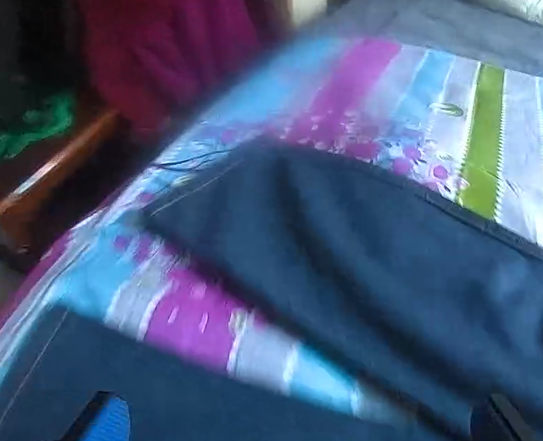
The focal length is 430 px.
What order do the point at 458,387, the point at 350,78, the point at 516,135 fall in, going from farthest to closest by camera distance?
the point at 350,78 → the point at 516,135 → the point at 458,387

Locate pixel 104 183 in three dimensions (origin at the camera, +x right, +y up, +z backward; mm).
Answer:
(-356, 87, -876)

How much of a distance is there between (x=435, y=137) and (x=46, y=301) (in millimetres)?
466

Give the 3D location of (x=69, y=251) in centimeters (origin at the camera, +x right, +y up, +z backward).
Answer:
(-21.8, -2.6, -42.8)

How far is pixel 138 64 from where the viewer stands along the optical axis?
2.718 feet

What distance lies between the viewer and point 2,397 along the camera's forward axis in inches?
11.11

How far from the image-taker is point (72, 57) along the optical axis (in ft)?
2.524

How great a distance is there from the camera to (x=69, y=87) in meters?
0.829

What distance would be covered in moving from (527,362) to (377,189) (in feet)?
0.698

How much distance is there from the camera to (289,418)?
25.4cm

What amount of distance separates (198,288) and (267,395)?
12.0 centimetres

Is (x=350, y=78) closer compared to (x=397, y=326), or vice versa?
(x=397, y=326)

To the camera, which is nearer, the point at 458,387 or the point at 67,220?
the point at 458,387

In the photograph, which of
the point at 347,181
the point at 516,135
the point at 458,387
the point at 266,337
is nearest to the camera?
the point at 458,387

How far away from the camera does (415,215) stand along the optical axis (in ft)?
1.226

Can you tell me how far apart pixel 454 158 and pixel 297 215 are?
21.2 centimetres

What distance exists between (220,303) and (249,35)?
0.901 m

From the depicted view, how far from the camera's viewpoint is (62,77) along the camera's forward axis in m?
0.820

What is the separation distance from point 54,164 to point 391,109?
61.5 centimetres

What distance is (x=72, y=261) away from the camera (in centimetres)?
41.1

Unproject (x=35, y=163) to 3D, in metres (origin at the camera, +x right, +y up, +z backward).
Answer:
(-0.466, 0.129, -0.763)

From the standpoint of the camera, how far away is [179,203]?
42.5 centimetres

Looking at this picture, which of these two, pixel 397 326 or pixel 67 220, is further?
pixel 67 220
